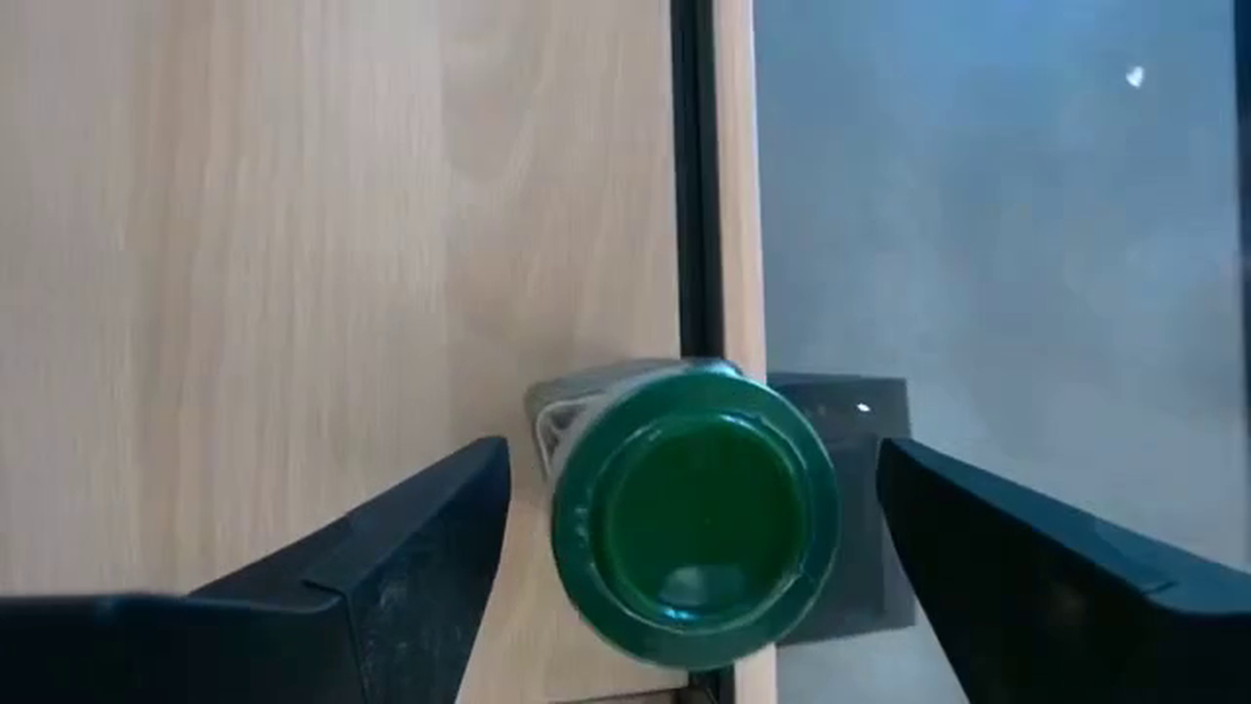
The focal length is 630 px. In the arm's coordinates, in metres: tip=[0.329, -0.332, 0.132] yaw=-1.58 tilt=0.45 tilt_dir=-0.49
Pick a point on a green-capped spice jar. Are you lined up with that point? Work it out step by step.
Green-capped spice jar: at (689, 468)
Spot straight below the gripper: (698, 461)
Error right in the picture ≈ -0.007 m
Error up in the picture ≈ 0.002 m
Picture right, in the arm's axes = (cos(yaw), sin(yaw)) = (cos(-1.58), sin(-1.58)) = (-0.009, -1.000)
Picture up, in the arm's axes = (-sin(yaw), cos(yaw)) = (1.000, -0.009)
Move = error right × picture right + error up × picture up = -0.007 × (-0.009, -1.000) + 0.002 × (1.000, -0.009) = (0.002, 0.007) m
New position = tip + move = (0.329, -0.332) + (0.002, 0.007) = (0.331, -0.325) m
Distance to move = √(0.002² + 0.007²) = 0.007 m
Lined up (within 0.02 m)? 0.007 < 0.02, so yes
